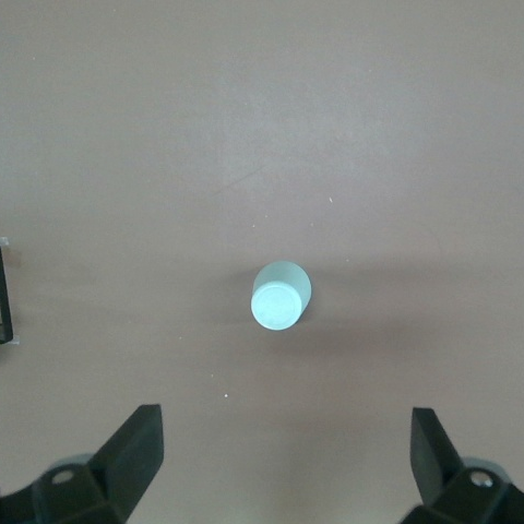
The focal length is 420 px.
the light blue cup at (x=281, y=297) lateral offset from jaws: 1.1 inches left
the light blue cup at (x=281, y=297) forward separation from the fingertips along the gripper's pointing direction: 11.9 inches
